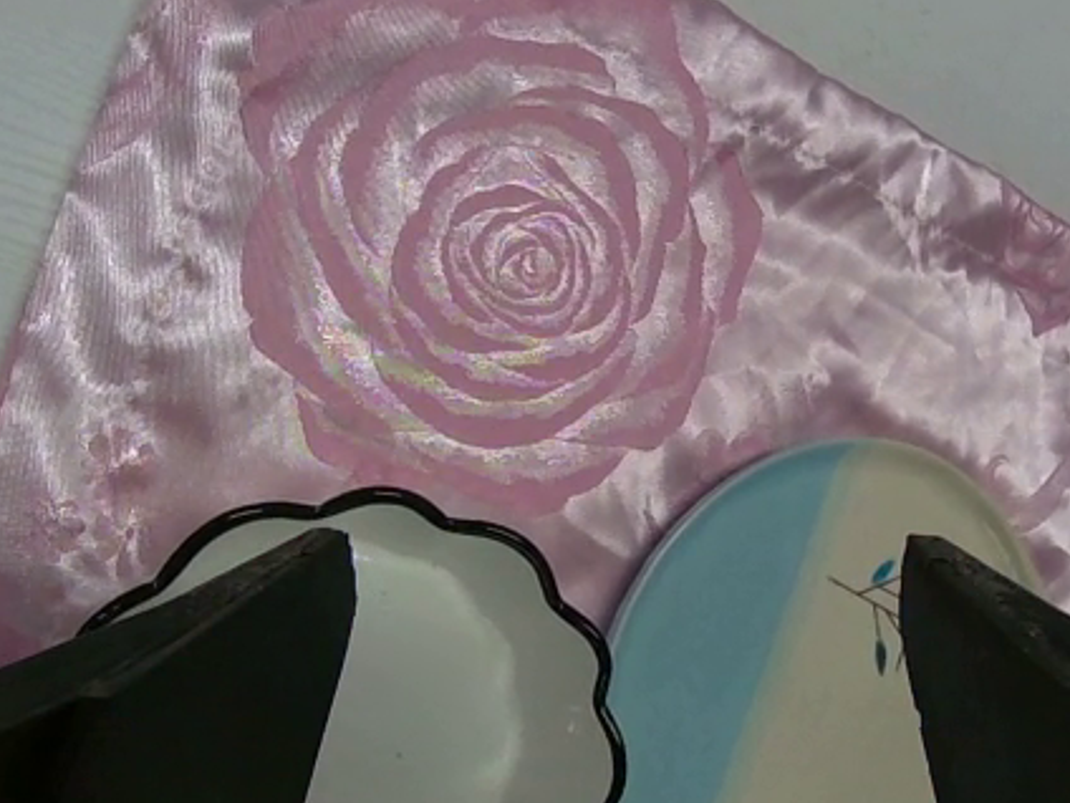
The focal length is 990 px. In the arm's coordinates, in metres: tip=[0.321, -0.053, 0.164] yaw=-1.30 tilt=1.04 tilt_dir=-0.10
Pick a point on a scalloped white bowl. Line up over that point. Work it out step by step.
Scalloped white bowl: at (412, 763)
Where the gripper would land: (400, 530)
Error right in the image ≈ 0.013 m
Error up in the image ≈ -0.067 m
Image right, in the arm's axes = (cos(yaw), sin(yaw)) = (cos(-1.30), sin(-1.30)) = (0.267, -0.964)
Image up, in the arm's axes = (-sin(yaw), cos(yaw)) = (0.964, 0.267)
Move = error right * image right + error up * image up = 0.013 * (0.267, -0.964) + (-0.067) * (0.964, 0.267) = (-0.061, -0.030) m
Target = tip + move = (0.321, -0.053) + (-0.061, -0.030) = (0.260, -0.083) m
Distance to move = sqrt((-0.061)^2 + (-0.030)^2) = 0.068 m
Lined up before the move (within 0.02 m)? 0.068 >= 0.02, so no
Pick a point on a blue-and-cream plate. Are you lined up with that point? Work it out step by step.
Blue-and-cream plate: at (753, 662)
Where the gripper would land: (400, 530)
Error right in the image ≈ 0.128 m
Error up in the image ≈ -0.048 m
Image right, in the arm's axes = (cos(yaw), sin(yaw)) = (cos(-1.30), sin(-1.30)) = (0.267, -0.964)
Image up, in the arm's axes = (-sin(yaw), cos(yaw)) = (0.964, 0.267)
Move = error right * image right + error up * image up = 0.128 * (0.267, -0.964) + (-0.048) * (0.964, 0.267) = (-0.012, -0.136) m
Target = tip + move = (0.321, -0.053) + (-0.012, -0.136) = (0.309, -0.189) m
Distance to move = sqrt((-0.012)^2 + (-0.136)^2) = 0.137 m
Lined up (within 0.02 m)? 0.137 >= 0.02, so no
